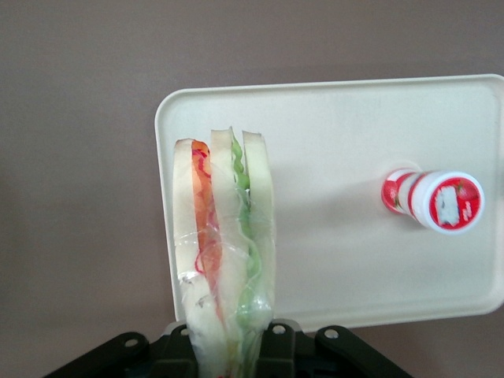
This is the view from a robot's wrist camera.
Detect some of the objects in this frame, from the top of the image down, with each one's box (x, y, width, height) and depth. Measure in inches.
white tray: [155, 75, 349, 257]; 13.1 in
red white bottle: [381, 169, 104, 66]; 9.9 in

